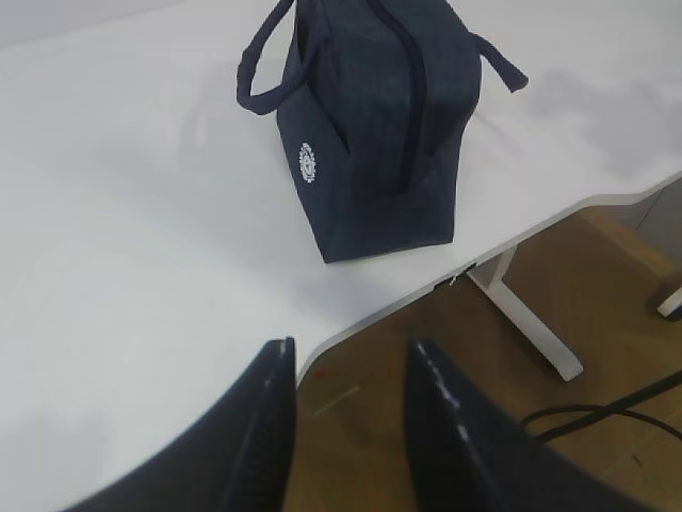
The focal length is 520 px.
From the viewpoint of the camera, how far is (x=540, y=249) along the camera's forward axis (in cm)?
136.2

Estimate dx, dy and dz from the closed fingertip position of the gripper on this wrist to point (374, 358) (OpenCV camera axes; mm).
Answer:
(71, 232, 1046)

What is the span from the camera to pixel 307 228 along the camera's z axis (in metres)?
0.477

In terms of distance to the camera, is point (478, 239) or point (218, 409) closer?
point (218, 409)

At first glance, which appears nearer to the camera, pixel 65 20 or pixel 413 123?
pixel 413 123

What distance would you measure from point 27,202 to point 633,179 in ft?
1.915

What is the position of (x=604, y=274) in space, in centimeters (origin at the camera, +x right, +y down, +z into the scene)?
(65.4, 8.9, 131.3)

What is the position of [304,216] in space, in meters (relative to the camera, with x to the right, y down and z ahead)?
(-0.034, -0.021, 0.486)

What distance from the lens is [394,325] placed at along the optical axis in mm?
1219

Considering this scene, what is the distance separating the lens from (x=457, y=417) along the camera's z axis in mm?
84

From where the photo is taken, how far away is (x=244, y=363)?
39.2cm

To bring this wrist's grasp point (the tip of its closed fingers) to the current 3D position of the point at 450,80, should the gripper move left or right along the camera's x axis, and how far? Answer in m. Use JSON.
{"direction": "right", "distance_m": 0.070}

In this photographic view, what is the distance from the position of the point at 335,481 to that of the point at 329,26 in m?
0.888

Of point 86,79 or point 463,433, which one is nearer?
point 463,433

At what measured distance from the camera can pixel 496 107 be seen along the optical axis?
1.960 feet

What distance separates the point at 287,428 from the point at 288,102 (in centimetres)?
39.6

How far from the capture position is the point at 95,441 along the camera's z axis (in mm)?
354

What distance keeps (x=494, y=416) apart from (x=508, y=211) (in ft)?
1.429

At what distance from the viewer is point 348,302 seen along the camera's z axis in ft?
1.404

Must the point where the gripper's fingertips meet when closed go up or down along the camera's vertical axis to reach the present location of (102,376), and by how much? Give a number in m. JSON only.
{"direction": "down", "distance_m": 0.064}

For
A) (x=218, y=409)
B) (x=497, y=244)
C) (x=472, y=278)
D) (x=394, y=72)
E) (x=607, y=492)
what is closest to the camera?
(x=607, y=492)

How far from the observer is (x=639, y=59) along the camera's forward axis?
66.5 centimetres

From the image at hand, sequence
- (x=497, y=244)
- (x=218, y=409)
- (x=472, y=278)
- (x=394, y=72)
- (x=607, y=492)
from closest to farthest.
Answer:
(x=607, y=492)
(x=218, y=409)
(x=394, y=72)
(x=497, y=244)
(x=472, y=278)

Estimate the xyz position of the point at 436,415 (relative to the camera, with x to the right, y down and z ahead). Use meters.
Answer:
(0.016, 0.030, 0.088)

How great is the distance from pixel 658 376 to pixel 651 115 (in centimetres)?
78.3

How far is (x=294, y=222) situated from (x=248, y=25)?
1.176 ft

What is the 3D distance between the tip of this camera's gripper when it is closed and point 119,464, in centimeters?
29.2
